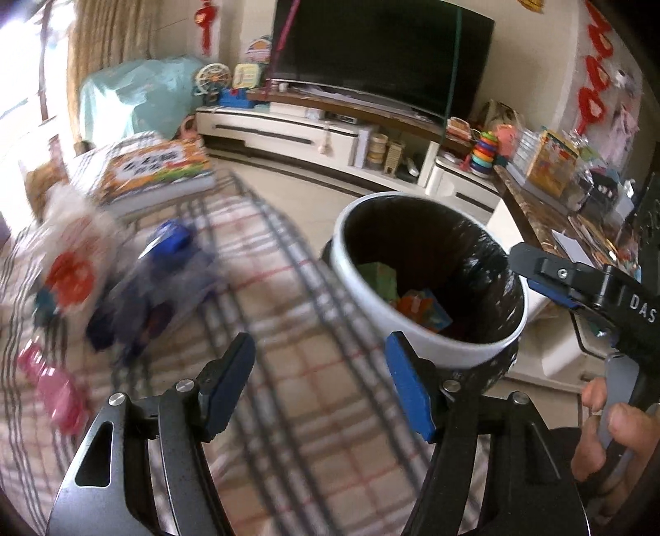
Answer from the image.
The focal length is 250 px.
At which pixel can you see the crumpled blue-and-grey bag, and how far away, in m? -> <165, 280>, 0.123 m
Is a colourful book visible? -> yes
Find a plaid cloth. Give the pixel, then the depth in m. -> <313, 412>, 0.131 m
